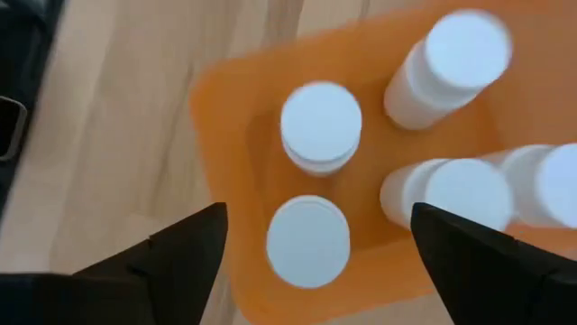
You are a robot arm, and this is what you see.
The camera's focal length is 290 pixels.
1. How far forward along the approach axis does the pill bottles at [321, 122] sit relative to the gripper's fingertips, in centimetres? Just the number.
2.6
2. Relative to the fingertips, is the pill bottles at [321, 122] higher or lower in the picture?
higher
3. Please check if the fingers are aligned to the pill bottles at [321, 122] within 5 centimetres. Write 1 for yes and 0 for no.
1
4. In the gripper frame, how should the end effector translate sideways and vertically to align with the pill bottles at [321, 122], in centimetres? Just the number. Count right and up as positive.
[0.3, 2.9]
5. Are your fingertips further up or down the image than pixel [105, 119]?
down
